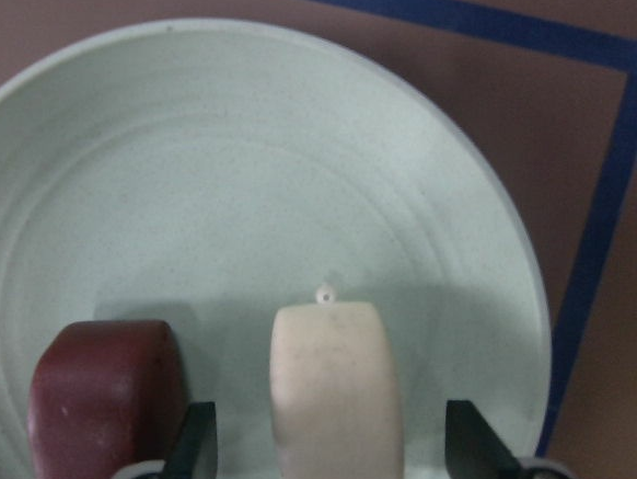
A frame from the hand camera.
If the cream-white bun at (x=336, y=405) were packed so it is in the same image column as the dark reddish-brown bun at (x=107, y=399), would that mean pushing it left?
[A] yes
[B] no
A
The pale green plate at (x=209, y=175) would fall on which page of a book spread, left or right, if the image is printed mirrored?
[A] left
[B] right
B
Suppose the planner mirrors the frame horizontally. Which side, right or left, holds the dark reddish-brown bun at (x=107, y=399)?
[A] left
[B] right
B
Where, right or left, would the pale green plate at (x=209, y=175) be in a top-bottom flipped copy of the picture?
[A] right
[B] left
B
